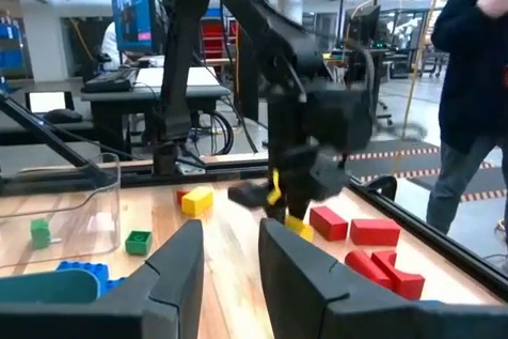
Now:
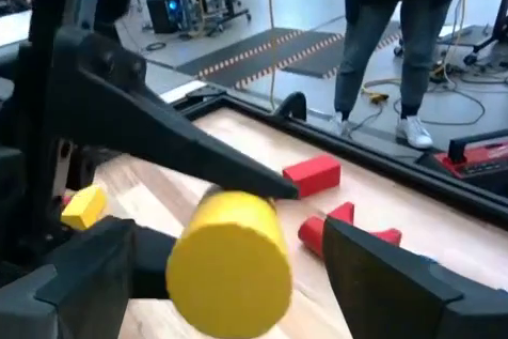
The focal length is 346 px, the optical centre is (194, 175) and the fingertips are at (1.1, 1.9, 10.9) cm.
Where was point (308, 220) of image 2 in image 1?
[353, 252]
